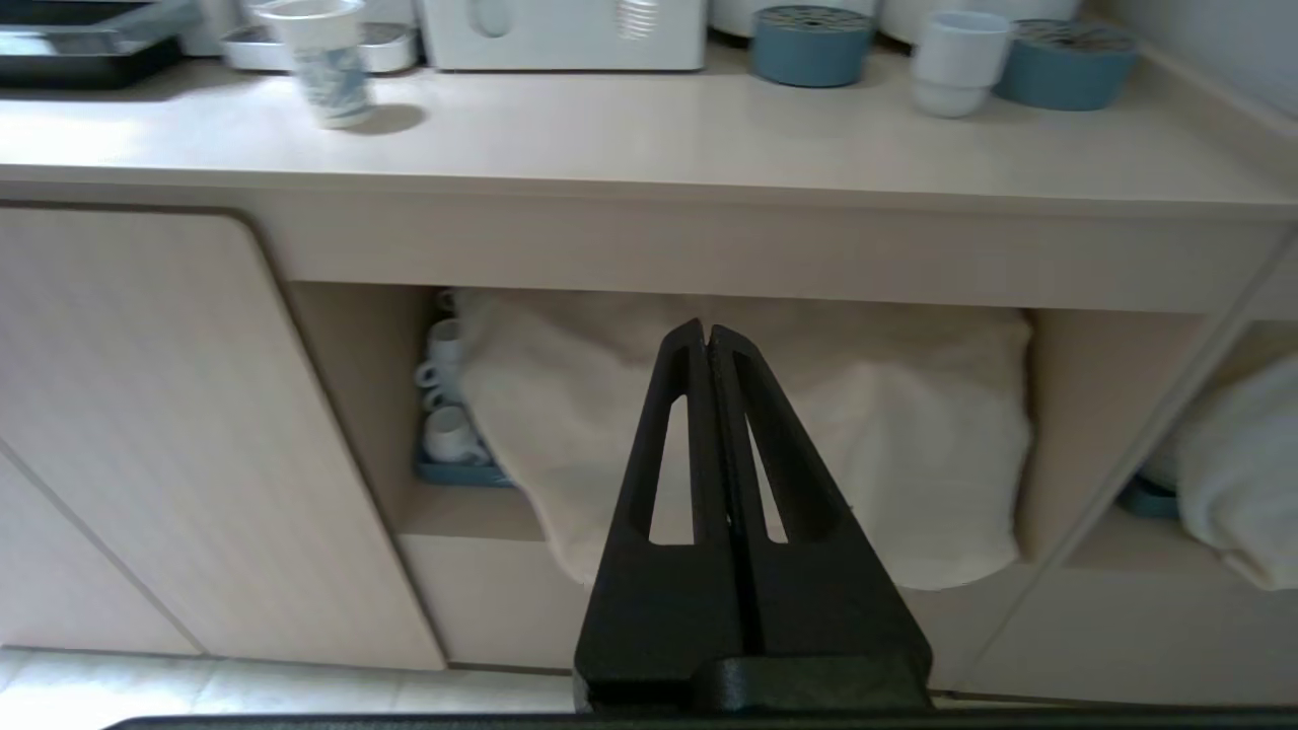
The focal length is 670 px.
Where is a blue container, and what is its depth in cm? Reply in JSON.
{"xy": [813, 39], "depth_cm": 62.6}
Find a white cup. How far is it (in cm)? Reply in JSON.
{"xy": [452, 444], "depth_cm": 85.9}
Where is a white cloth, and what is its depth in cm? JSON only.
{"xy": [898, 373], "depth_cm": 75.5}
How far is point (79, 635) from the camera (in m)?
1.051
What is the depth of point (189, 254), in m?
0.549
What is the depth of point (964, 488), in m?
0.802
